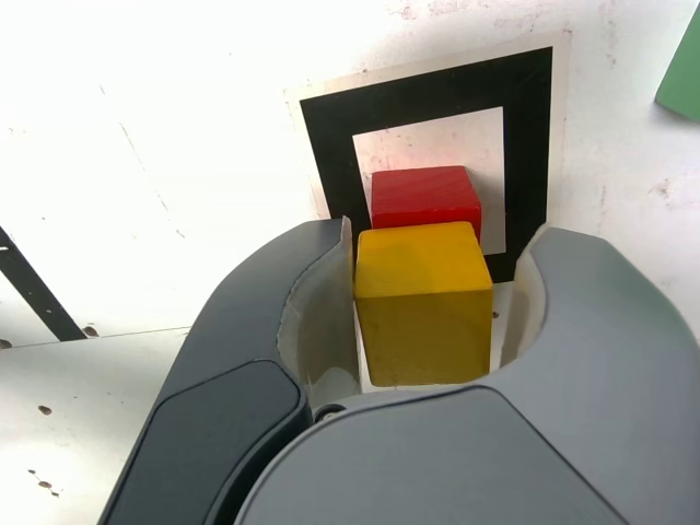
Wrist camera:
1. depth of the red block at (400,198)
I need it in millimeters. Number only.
162
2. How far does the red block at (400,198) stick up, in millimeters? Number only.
41
